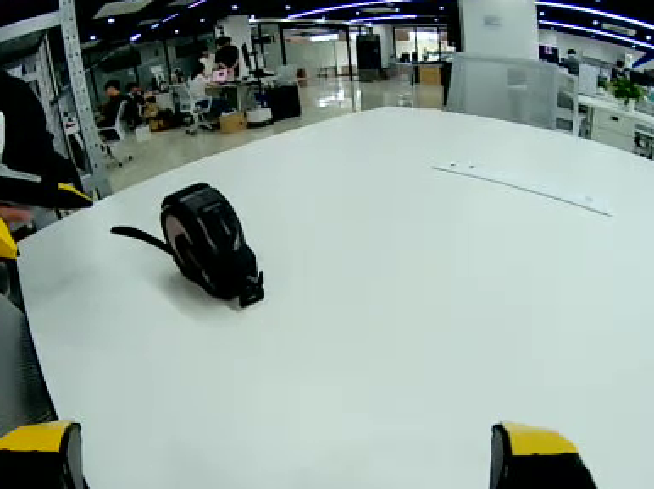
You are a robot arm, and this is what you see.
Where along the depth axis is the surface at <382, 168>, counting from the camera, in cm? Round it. 57cm
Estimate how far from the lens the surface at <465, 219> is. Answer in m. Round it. 0.40m
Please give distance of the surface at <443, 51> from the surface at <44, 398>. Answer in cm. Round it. 664cm
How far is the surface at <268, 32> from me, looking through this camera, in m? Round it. 5.34m
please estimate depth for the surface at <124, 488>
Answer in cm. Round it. 14cm
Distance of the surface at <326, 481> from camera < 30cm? yes
